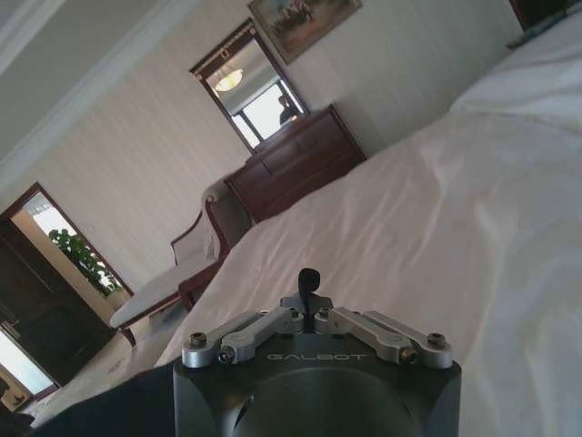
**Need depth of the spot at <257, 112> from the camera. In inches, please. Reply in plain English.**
The spot at <257, 112> lies at roughly 135.3 inches from the camera.

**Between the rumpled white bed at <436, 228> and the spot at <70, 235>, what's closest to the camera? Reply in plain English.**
Of the spot at <70, 235> and the rumpled white bed at <436, 228>, the one nearer the lens is the rumpled white bed at <436, 228>.

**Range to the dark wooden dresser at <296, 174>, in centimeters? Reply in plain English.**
Relative to the camera, the dark wooden dresser at <296, 174> sits at a depth of 311.2 centimeters.

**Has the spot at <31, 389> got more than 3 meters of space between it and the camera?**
yes

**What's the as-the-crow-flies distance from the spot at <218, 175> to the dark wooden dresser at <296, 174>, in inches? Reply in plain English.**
The straight-line distance between the spot at <218, 175> and the dark wooden dresser at <296, 174> is 40.3 inches.

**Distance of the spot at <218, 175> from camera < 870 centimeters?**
yes

